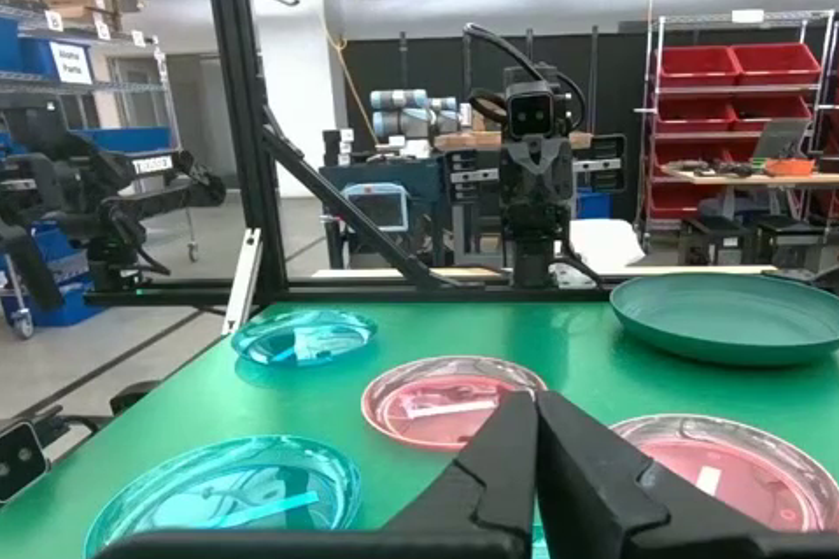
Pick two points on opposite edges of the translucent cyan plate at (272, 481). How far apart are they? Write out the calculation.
Physical size ≈ 15.5 cm
Edge pixels: (106, 504), (357, 475)
Apparent size = √((357 − 106)² + (504 − 475)²) = 253 px
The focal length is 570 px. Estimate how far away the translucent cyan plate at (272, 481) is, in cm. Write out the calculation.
Distance from the camera = focal length × physical size ÷ apparent size = 570 × 15.5 ÷ 253 = 34.9 cm
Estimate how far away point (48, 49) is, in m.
3.44
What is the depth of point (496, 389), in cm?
50.9
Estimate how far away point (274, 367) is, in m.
0.57
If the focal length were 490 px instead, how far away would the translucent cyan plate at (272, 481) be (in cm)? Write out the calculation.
Distance from the camera = focal length × physical size ÷ apparent size = 490 × 15.5 ÷ 253 = 30.0 cm
